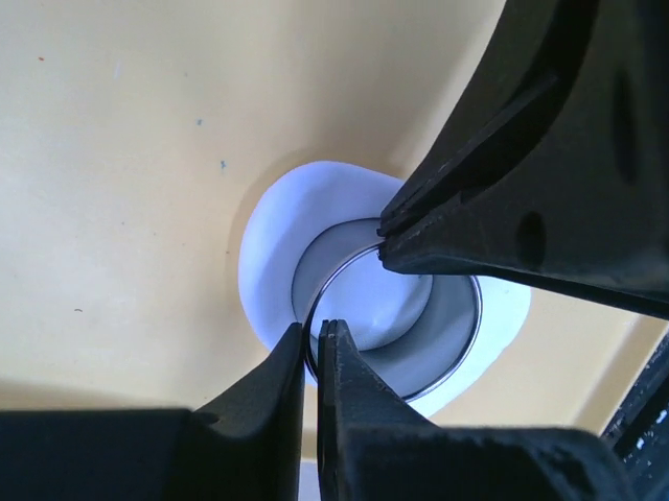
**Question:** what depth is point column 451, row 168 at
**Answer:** approx. 8.2 centimetres

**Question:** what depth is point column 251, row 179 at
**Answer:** approx. 14.3 centimetres

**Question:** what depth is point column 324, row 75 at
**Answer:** approx. 13.8 centimetres

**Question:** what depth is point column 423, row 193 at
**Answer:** approx. 9.5 centimetres

